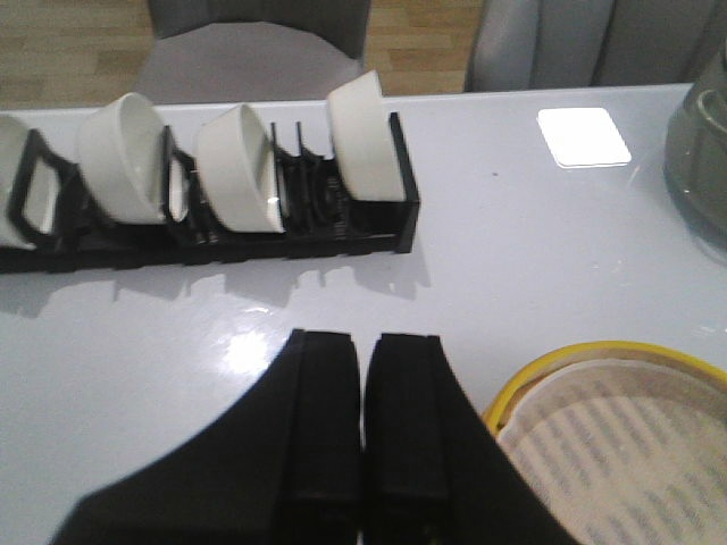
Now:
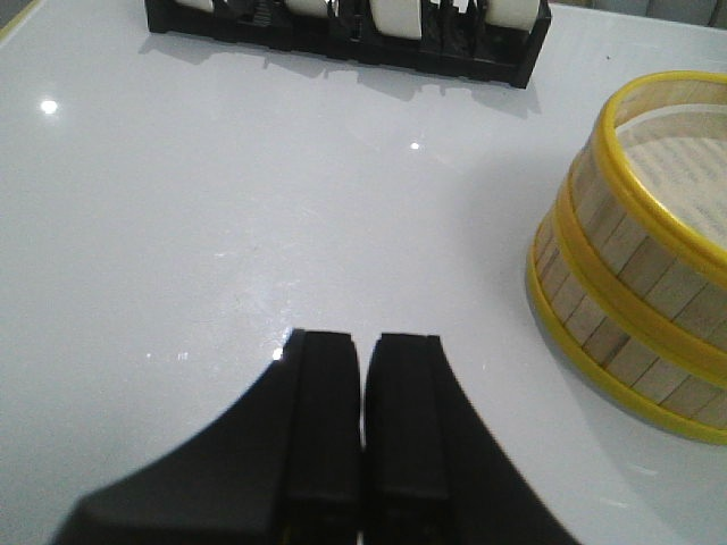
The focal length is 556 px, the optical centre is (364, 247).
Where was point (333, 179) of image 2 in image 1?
hidden
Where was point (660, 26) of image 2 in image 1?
[549, 101]
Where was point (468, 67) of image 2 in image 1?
[345, 244]
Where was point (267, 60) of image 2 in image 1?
[117, 285]
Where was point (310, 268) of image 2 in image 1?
out of view
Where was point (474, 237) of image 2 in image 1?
hidden
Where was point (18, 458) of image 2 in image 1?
out of view
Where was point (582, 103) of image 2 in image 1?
[472, 256]
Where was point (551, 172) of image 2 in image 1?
hidden
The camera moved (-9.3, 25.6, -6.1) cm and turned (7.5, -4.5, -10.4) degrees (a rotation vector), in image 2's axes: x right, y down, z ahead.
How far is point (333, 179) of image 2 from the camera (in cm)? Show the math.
In image 1: hidden, so can't triangulate
Depth ≈ 46.3 cm
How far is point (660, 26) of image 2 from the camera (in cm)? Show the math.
In image 1: (549, 101)
Lens distortion: small
Without the rotation = (549, 101) rotated by (-7.5, 4.5, 10.4) degrees = (611, 213)
Parallax in y = 213 - 26 = 187 px
Pixels from centre = 213 - 247 = -34 px
Depth = (focal length · move down - pixels from centre · move ahead) / parallax = (556 · 25.6 - (-34) · (-6.1)) / 187 = (14233.6 - 207.4) / 187 = 14026.2 / 187 = 75.0 cm
